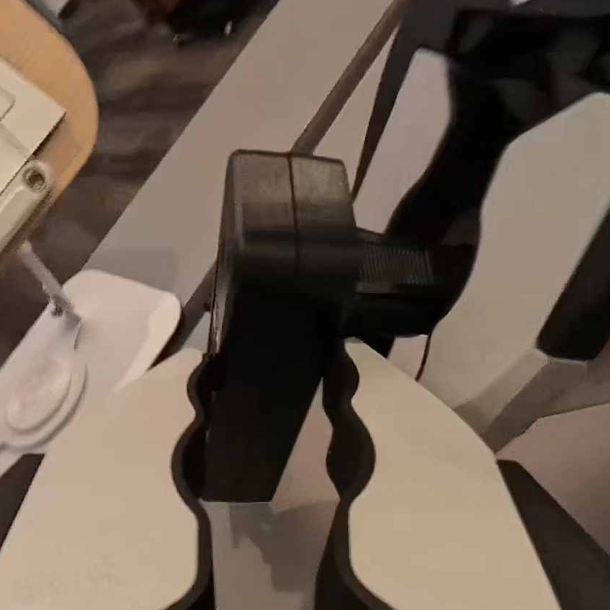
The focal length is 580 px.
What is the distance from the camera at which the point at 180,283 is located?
440mm

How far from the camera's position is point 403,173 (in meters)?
0.15

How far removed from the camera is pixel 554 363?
106 mm

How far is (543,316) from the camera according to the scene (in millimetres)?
105

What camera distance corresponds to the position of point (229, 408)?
0.13 metres

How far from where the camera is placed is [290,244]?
10.9 centimetres

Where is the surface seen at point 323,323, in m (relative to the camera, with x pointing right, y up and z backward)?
(0.003, -0.005, -0.117)

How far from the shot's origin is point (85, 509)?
0.08m

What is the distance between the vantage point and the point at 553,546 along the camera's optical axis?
0.250ft

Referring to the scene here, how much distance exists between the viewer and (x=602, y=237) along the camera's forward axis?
0.325 ft
